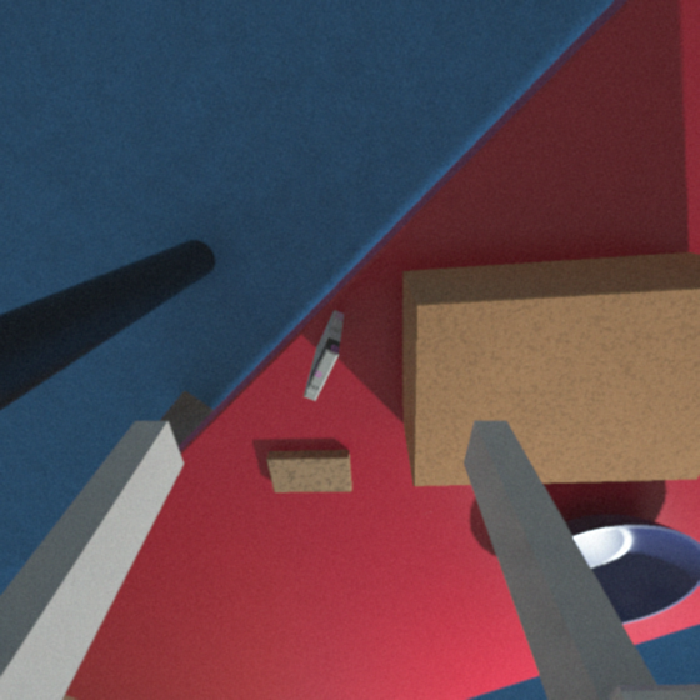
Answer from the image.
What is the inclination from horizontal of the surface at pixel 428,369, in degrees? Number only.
0

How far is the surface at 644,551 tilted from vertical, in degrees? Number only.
56

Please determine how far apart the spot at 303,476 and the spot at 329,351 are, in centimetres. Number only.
14.6

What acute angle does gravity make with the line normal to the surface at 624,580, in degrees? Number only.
40

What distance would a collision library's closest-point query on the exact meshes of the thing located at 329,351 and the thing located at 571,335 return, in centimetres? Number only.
3.7

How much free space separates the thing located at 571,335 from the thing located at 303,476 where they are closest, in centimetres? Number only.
4.8

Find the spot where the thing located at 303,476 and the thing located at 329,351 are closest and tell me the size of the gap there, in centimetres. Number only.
8.6

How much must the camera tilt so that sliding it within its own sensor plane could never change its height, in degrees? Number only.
28

